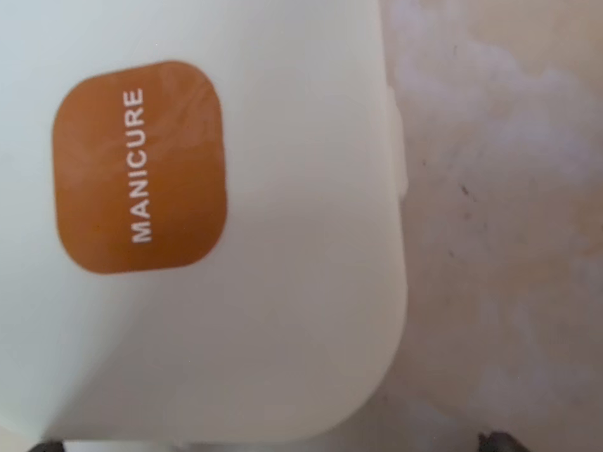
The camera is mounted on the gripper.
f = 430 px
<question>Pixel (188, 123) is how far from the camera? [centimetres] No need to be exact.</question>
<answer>Approx. 9 cm</answer>
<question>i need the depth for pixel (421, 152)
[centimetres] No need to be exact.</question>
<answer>Approx. 11 cm</answer>
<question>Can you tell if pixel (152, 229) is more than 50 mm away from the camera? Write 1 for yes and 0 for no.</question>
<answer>1</answer>
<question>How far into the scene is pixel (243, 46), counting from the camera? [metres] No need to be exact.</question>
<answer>Approx. 0.09 m</answer>
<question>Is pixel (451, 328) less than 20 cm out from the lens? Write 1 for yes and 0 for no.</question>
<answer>1</answer>
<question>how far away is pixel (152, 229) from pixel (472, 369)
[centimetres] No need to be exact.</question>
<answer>Approx. 8 cm</answer>
